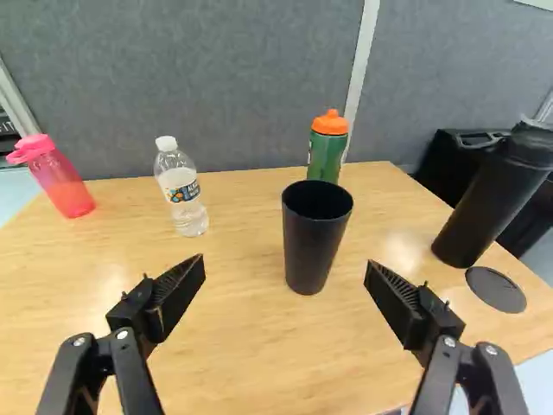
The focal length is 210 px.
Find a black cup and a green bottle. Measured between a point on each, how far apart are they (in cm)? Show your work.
Black cup: at (317, 207), depth ≈ 30.4 cm
Green bottle: at (329, 129), depth ≈ 37.4 cm
Difference across the image ≈ 14.8 cm
Depth difference = 37.4 - 30.4 = 7.0 cm
Total distance = sqrt(difference across the image^2 + depth difference^2) = sqrt(14.8^2 + 7.0^2) = 16.4 cm
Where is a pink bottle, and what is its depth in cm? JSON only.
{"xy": [50, 168], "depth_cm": 38.3}
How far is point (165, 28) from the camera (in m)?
0.44
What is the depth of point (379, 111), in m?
0.65
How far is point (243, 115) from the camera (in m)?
0.58
